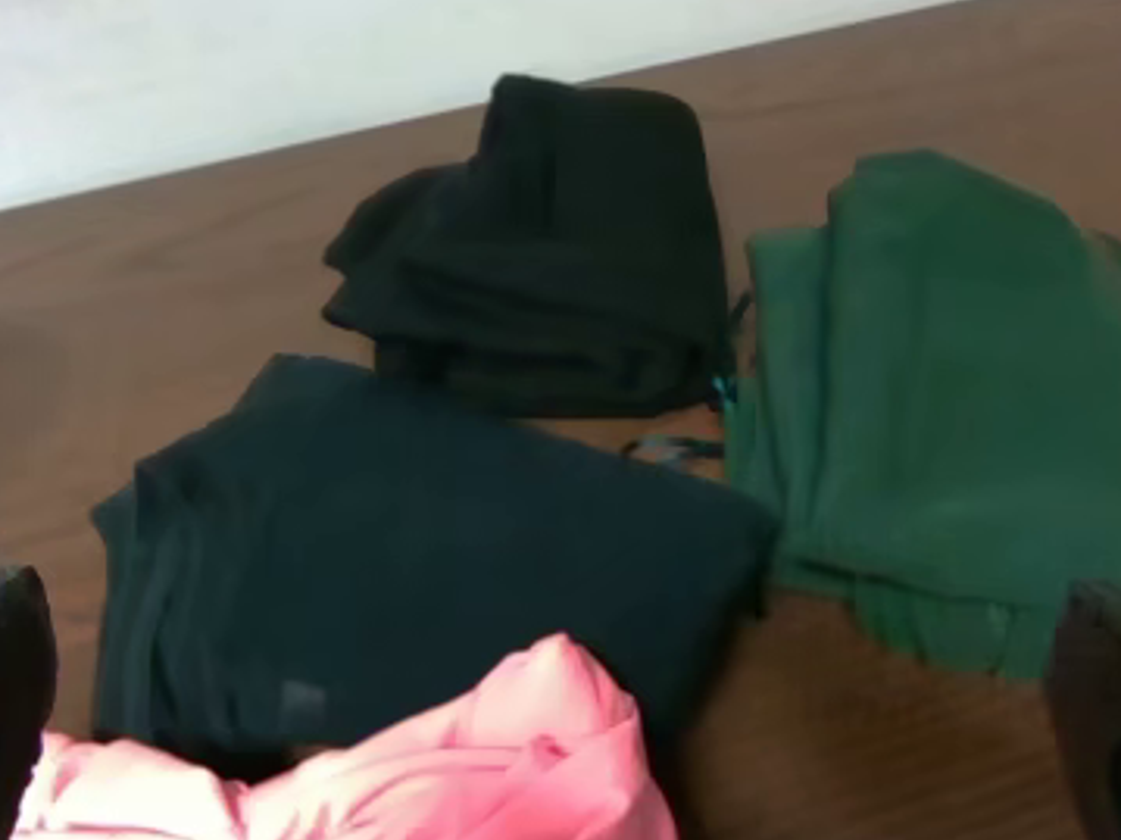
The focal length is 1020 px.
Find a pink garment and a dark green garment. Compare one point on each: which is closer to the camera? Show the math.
Pink garment: pixel (510, 769), depth ≈ 20.6 cm
Dark green garment: pixel (988, 444), depth ≈ 26.2 cm
Depths: 20.6 < 26.2
Closer: pink garment
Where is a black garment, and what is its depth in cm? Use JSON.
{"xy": [532, 291], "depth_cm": 34.3}
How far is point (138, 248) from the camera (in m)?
0.536
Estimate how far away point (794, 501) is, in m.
0.272
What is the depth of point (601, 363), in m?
0.341
